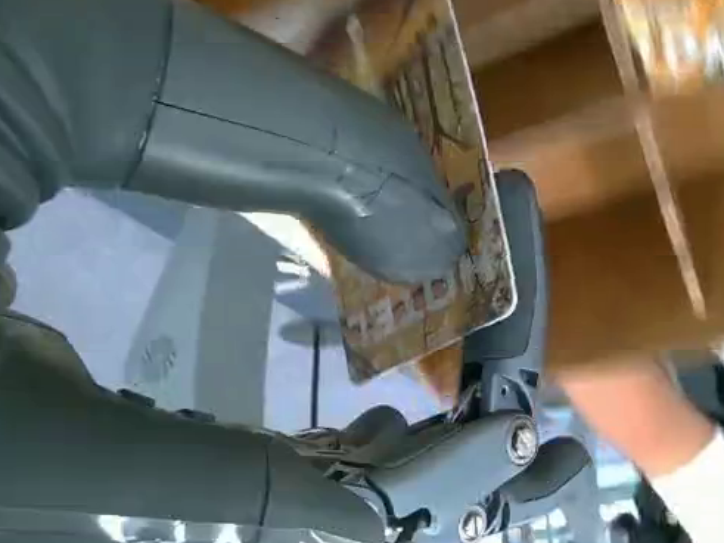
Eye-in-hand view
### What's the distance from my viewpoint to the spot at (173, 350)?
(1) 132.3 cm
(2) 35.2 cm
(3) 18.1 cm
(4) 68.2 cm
(1)

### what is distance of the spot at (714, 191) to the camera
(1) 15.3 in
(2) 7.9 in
(2)

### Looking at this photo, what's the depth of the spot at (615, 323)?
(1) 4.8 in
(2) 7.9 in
(2)

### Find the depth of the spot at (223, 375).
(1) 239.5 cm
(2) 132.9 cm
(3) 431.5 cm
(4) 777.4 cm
(2)

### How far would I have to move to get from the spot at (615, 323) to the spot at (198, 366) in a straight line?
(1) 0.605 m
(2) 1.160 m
(2)

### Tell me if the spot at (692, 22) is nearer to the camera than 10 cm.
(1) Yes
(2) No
(2)

